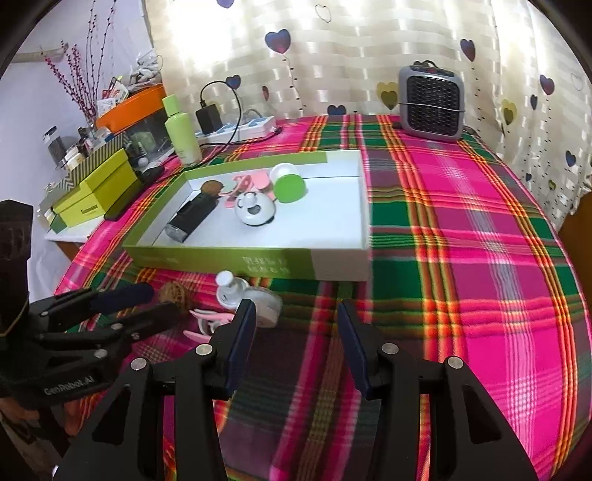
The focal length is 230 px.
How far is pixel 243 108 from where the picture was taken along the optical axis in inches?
21.64

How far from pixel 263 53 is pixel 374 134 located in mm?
347

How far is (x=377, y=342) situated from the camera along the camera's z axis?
3.17 inches

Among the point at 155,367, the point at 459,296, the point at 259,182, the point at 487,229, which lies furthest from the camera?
the point at 259,182

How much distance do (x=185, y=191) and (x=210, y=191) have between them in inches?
2.62

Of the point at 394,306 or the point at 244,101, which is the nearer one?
the point at 394,306

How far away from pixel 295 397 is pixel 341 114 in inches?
21.61

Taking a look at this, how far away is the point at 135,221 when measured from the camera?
1.001 ft

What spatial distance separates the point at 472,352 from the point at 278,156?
26.3cm

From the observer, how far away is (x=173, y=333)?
157 mm

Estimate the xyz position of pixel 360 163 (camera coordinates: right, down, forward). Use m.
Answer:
(0.068, -0.088, 0.217)

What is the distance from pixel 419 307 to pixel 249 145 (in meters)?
0.394

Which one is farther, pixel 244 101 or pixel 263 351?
pixel 244 101

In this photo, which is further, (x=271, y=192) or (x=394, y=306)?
(x=271, y=192)

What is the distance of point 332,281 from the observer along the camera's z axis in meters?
0.164

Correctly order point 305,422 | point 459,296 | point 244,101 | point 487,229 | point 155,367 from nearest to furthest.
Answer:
1. point 155,367
2. point 305,422
3. point 459,296
4. point 487,229
5. point 244,101

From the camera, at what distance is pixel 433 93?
9.80 inches

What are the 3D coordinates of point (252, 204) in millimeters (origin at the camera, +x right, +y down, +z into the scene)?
(-41, -43, 217)

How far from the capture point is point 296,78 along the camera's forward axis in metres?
0.436

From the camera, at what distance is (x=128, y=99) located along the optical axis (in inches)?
14.90

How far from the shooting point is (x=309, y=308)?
6.03 inches

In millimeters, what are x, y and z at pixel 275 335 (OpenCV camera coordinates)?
(-13, 58, 144)

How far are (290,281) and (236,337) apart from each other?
90 millimetres
